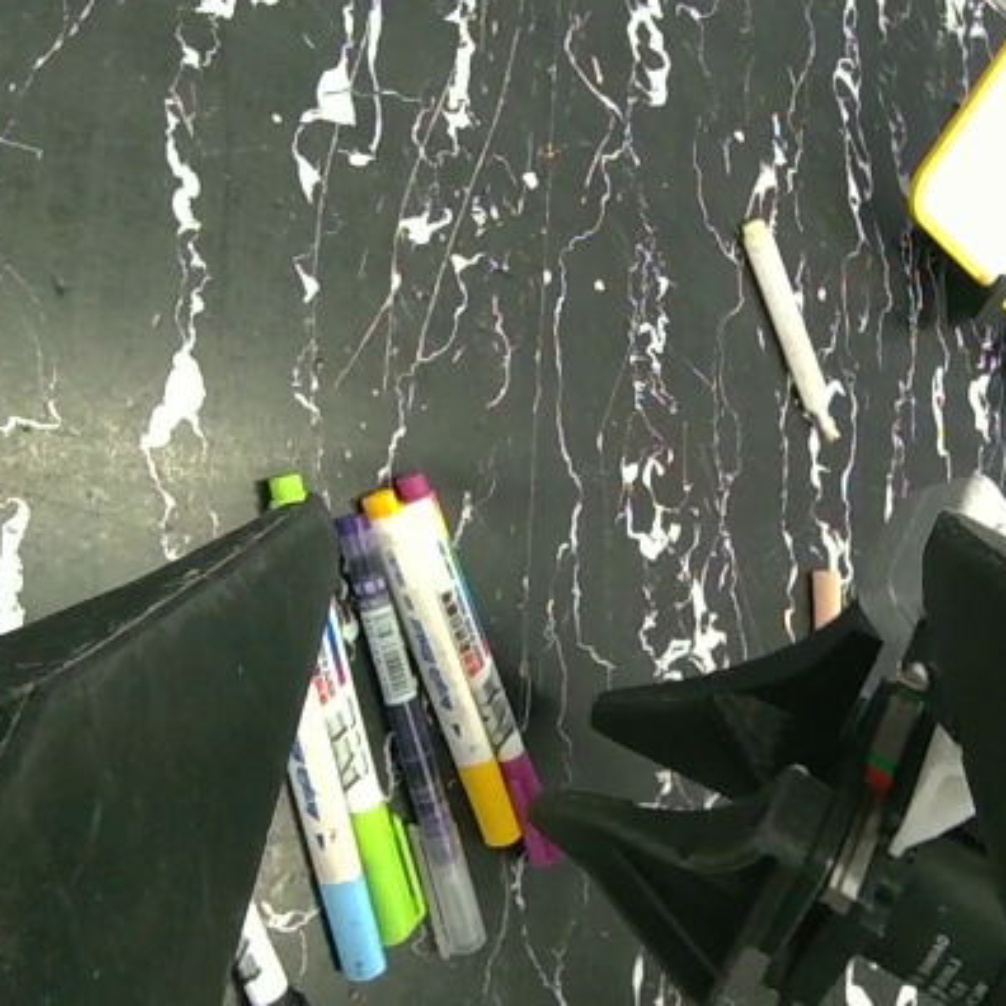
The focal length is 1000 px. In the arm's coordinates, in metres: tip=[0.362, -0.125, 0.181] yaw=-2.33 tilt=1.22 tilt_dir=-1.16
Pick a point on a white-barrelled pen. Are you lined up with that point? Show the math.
White-barrelled pen: pixel (758, 237)
Spot straight below the gripper: (167, 546)
Offset right in the picture ≈ 0.244 m
Offset up in the picture ≈ 0.145 m
Picture right, in the arm's axes = (cos(yaw), sin(yaw)) = (cos(-2.33), sin(-2.33)) = (-0.688, -0.725)
Picture up, in the arm's axes = (-sin(yaw), cos(yaw)) = (0.725, -0.688)
Move = offset right × picture right + offset up × picture up = 0.244 × (-0.688, -0.725) + 0.145 × (0.725, -0.688) = (-0.063, -0.277) m
Goal = tip + move = (0.362, -0.125) + (-0.063, -0.277) = (0.299, -0.402) m
Length of the move = √((-0.063)² + (-0.277)²) = 0.284 m
Lined up (within 0.02 m)? 0.284 ≥ 0.02, so no
